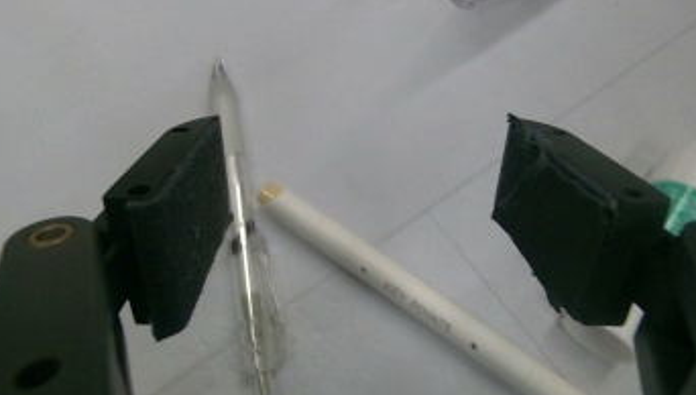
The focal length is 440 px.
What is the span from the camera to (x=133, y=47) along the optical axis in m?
0.208

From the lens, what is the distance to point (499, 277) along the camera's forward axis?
0.180m

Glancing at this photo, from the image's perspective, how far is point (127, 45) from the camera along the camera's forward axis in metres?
0.208

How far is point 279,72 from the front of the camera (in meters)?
0.209

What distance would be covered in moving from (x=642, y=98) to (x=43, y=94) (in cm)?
28.5

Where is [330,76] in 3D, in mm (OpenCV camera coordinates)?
(-8, -58, 211)

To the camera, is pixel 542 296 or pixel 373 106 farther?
pixel 373 106

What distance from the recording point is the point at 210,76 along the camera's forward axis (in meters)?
0.205

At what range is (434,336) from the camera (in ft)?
0.554

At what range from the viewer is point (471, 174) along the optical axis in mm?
197

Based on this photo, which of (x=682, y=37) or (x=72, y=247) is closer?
(x=72, y=247)

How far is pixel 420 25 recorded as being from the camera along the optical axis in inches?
8.99

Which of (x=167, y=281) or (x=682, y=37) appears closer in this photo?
(x=167, y=281)

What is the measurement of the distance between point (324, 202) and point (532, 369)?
9.9 centimetres

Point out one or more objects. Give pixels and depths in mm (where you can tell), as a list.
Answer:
- clear pen (243, 251)
- white pen (422, 312): 163 mm

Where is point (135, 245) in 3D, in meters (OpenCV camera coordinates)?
(-0.037, 0.008, 0.076)

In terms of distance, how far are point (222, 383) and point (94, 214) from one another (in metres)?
0.085

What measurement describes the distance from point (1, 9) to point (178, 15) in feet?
0.283
